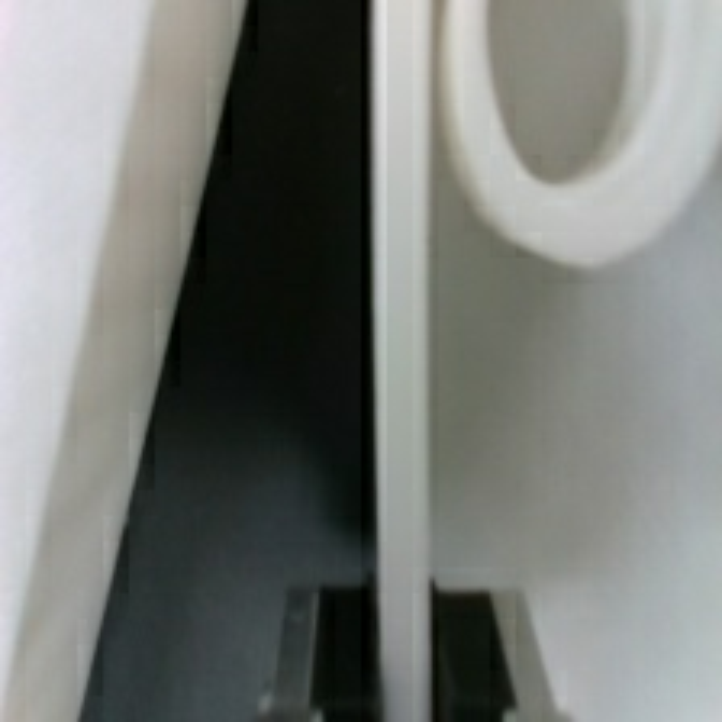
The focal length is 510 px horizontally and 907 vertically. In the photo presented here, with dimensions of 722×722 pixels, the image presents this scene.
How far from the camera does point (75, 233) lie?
7.2 cm

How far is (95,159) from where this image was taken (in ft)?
0.233

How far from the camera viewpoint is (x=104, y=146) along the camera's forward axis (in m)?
0.071

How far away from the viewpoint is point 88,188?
0.071 metres

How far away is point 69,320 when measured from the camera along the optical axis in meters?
0.074

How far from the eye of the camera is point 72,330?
0.242 feet

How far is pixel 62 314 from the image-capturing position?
0.073 m
